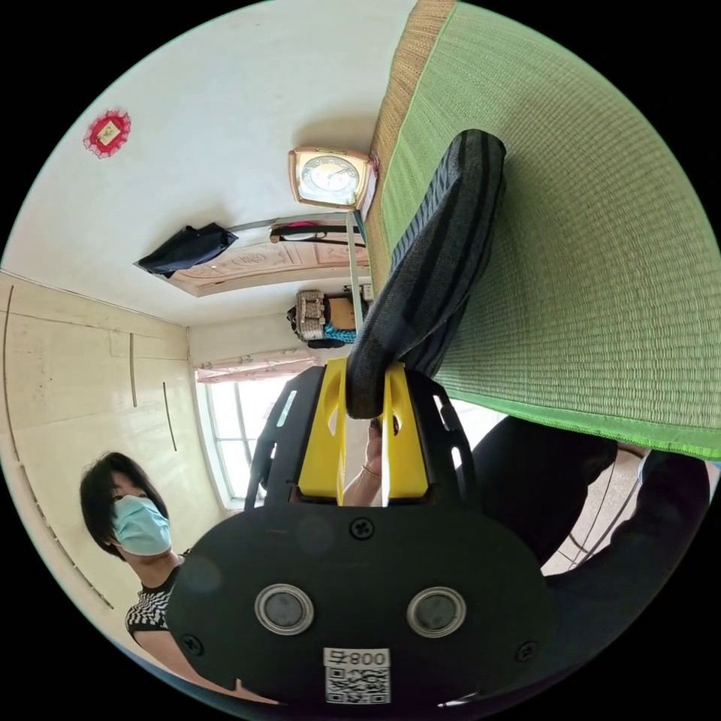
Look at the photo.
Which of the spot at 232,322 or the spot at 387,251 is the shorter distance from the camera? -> The spot at 387,251
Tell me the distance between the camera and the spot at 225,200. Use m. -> 0.77 metres
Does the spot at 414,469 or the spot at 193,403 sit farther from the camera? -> The spot at 193,403
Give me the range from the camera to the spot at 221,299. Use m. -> 2.14 metres
